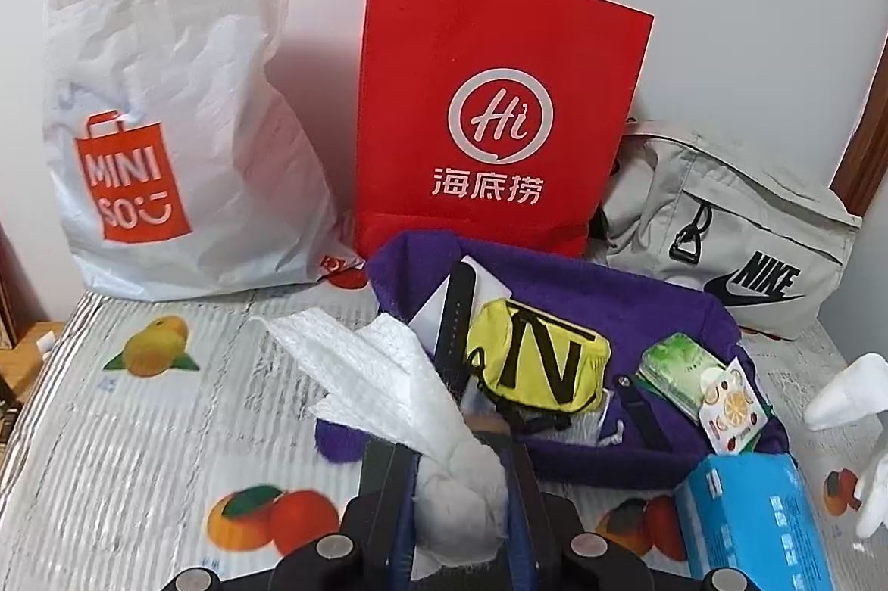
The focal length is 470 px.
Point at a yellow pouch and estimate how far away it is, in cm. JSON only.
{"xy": [541, 363], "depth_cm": 33.1}
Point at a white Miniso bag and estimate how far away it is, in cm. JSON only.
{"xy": [178, 117], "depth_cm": 22.4}
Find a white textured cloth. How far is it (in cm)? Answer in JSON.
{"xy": [383, 378], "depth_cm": 13.4}
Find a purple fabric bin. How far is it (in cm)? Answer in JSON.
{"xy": [624, 299], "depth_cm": 43.5}
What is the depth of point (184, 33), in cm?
19.5
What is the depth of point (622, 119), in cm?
35.5
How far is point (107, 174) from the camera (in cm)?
23.7
